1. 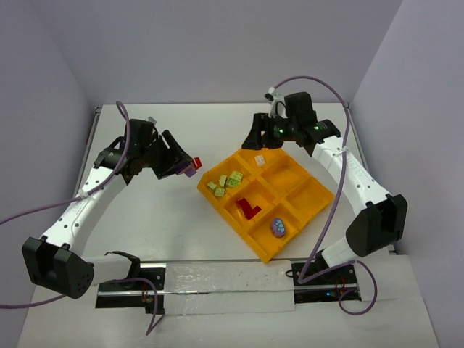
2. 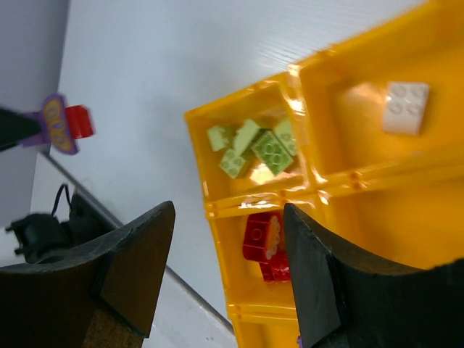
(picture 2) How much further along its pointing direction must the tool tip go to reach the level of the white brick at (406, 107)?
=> 13.5 centimetres
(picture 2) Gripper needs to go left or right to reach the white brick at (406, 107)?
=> right
